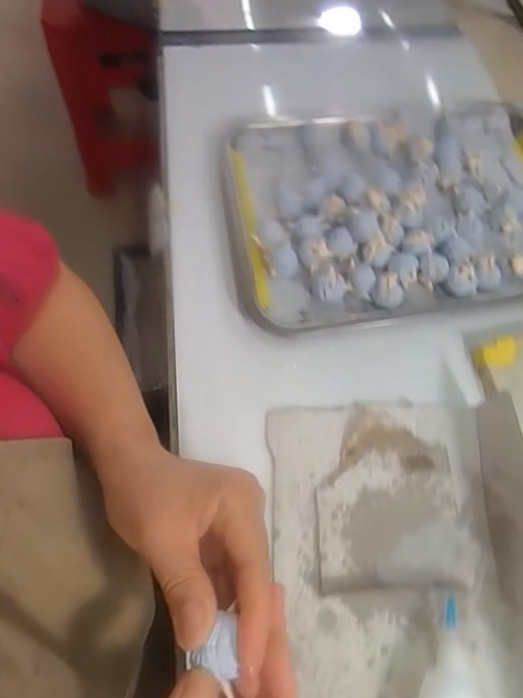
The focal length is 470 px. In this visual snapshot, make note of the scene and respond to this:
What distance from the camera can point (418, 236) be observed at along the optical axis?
408 millimetres

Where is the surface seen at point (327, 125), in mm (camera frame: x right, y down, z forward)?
(75, -242, 490)

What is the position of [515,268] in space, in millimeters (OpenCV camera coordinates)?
(236, -74, 403)

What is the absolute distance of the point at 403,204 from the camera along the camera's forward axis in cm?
42.8

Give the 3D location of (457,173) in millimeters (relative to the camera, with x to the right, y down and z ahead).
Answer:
(208, -184, 460)

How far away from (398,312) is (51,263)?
27.1 centimetres

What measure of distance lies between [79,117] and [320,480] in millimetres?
1444

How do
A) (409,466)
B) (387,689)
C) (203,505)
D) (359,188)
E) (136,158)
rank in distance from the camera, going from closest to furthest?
(203,505) < (387,689) < (409,466) < (359,188) < (136,158)

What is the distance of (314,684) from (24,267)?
1.055ft

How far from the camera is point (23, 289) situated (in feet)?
1.041

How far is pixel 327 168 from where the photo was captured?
1.506 ft

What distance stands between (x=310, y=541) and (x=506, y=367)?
214mm

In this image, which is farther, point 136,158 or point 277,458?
point 136,158

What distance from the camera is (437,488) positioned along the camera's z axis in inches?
13.16

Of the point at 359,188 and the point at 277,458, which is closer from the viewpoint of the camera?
the point at 277,458

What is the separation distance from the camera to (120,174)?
1.465m

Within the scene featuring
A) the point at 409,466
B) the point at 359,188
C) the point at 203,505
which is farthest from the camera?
the point at 359,188

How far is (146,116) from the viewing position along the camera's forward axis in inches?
53.20

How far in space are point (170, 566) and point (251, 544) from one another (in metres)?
0.038

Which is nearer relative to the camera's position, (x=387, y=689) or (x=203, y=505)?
(x=203, y=505)

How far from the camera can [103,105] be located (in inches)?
54.17

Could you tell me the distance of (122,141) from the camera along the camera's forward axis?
1.420m

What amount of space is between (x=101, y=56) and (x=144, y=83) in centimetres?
12.3
